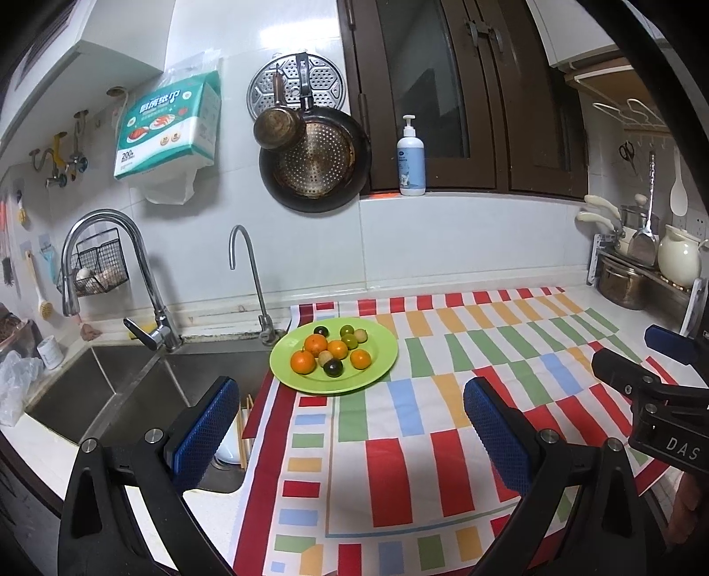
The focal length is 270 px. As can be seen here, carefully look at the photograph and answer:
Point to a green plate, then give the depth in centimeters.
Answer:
(381, 361), 42.3 centimeters

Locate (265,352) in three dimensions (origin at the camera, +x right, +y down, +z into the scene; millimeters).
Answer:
(-177, 106, 534)

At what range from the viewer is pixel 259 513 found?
210mm

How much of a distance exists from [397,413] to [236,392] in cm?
27.9

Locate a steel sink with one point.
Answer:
(111, 390)

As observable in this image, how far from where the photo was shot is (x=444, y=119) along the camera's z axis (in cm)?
53.8

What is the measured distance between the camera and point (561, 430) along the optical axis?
0.802ft

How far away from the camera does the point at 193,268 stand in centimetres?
59.3

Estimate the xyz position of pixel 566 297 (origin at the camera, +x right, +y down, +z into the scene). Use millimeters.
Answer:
(569, -8, 558)

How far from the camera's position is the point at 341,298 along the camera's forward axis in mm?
620

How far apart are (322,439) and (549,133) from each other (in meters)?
0.923

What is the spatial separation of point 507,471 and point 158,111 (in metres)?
0.685

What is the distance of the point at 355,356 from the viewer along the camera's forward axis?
420 millimetres

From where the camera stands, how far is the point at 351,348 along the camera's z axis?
47.4cm

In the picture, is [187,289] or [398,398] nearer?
[398,398]

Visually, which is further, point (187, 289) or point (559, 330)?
point (187, 289)

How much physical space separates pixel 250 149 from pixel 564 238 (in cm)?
84.0

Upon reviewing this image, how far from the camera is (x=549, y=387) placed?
0.320 meters

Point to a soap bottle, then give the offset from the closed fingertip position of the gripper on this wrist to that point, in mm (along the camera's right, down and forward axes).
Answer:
[411, 160], offset (129, -336, 387)

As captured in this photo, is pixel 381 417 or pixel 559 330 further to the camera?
pixel 559 330
